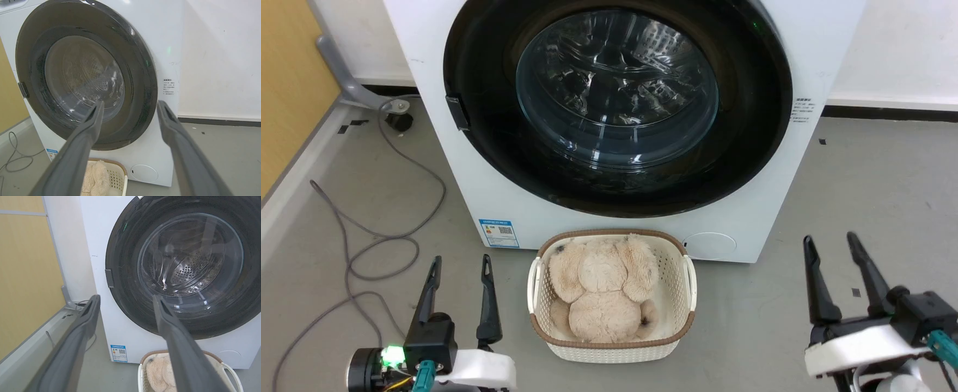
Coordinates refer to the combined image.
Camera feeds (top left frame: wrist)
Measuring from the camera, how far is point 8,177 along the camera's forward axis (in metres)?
0.671

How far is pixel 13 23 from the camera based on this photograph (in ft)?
1.318

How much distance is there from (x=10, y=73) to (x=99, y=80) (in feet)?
2.965

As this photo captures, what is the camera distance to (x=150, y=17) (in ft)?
1.028

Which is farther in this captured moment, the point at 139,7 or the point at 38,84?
the point at 38,84

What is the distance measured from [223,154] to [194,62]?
0.531 metres

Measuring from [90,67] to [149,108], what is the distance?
0.816 ft

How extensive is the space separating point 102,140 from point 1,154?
86.3cm

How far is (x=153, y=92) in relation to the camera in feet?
1.122

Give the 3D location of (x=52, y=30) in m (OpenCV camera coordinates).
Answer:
(-0.219, -0.190, 0.361)

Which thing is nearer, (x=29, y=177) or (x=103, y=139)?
(x=103, y=139)

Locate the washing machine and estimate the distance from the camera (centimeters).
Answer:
(166, 54), 33.9 centimeters

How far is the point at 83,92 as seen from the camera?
20.14 inches

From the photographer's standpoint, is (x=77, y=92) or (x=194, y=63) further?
(x=194, y=63)

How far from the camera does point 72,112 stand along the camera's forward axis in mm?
526

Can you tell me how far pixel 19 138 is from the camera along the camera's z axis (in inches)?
38.30

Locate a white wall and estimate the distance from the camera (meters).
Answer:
[240, 54], 0.711 meters

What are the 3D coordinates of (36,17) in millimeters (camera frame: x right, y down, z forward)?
(-253, -218, 338)

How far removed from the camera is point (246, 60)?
71.8 cm
